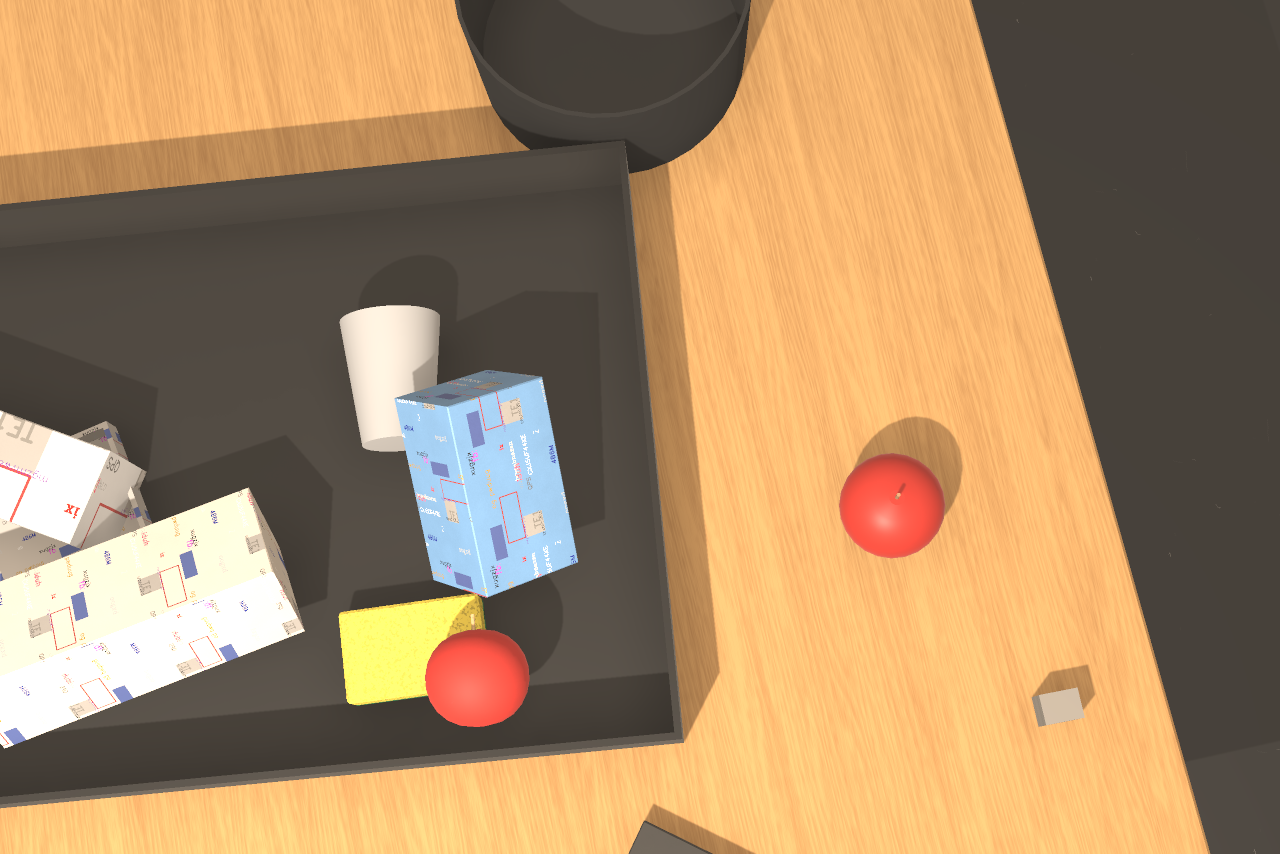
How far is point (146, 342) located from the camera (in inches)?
48.54

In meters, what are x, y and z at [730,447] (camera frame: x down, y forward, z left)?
(0.014, 1.203, -0.063)

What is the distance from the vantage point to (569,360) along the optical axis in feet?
3.996

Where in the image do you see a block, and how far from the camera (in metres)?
(1058, 707), 1.131 metres

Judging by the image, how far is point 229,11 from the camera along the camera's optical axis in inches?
50.67

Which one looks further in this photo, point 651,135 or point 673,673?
point 651,135

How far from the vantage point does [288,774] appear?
1095mm

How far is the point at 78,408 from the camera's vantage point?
4.018ft

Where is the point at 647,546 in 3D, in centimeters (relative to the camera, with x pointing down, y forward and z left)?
(8.2, 118.8, -0.5)

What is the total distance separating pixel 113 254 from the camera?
4.094 ft

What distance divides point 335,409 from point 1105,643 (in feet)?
1.807

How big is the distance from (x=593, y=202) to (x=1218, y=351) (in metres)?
1.195

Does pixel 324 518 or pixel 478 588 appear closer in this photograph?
pixel 478 588

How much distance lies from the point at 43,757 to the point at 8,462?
20.4 centimetres

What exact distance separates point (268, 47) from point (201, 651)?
45.3 cm

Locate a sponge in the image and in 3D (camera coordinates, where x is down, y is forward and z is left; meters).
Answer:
(399, 645), at (0.145, 1.152, 0.159)

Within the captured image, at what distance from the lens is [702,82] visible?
1.142 metres

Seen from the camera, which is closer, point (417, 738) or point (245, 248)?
point (417, 738)

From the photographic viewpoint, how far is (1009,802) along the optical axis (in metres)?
1.146
